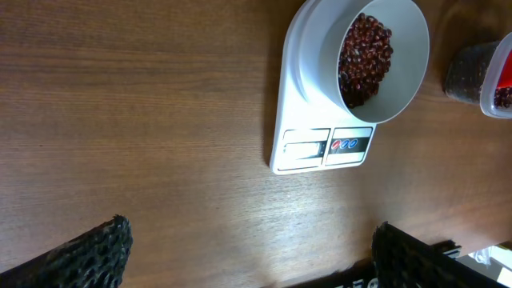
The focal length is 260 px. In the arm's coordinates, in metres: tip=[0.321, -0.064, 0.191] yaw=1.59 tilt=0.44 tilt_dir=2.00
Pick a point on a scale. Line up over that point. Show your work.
Scale: at (322, 138)
Going straight down, the gripper lands at: (180, 125)
Gap right in the image ≈ 0.172 m
Gap up in the image ≈ -0.027 m
Image right, in the arm's axes = (cos(yaw), sin(yaw)) = (cos(1.59), sin(1.59)) = (-0.019, 1.000)
Image up, in the arm's axes = (-sin(yaw), cos(yaw)) = (-1.000, -0.019)
Move = gap right × image right + gap up × image up = 0.172 × (-0.019, 1.000) + (-0.027) × (-1.000, -0.019) = (0.024, 0.173) m
New position = tip + move = (0.321, -0.064) + (0.024, 0.173) = (0.345, 0.109) m
Length of the move = √(0.024² + 0.173²) = 0.175 m
Already lined up (within 0.02 m)? 0.175 ≥ 0.02, so no
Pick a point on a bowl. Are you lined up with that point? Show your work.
Bowl: at (398, 14)
Going straight down, the gripper lands at: (180, 125)
Gap right in the image ≈ 0.211 m
Gap up in the image ≈ 0.112 m
Image right, in the arm's axes = (cos(yaw), sin(yaw)) = (cos(1.59), sin(1.59)) = (-0.019, 1.000)
Image up, in the arm's axes = (-sin(yaw), cos(yaw)) = (-1.000, -0.019)
Move = gap right × image right + gap up × image up = 0.211 × (-0.019, 1.000) + 0.112 × (-1.000, -0.019) = (-0.116, 0.209) m
New position = tip + move = (0.321, -0.064) + (-0.116, 0.209) = (0.205, 0.145) m
Length of the move = √((-0.116)² + 0.209²) = 0.239 m
Lined up (within 0.02 m)? 0.239 ≥ 0.02, so no
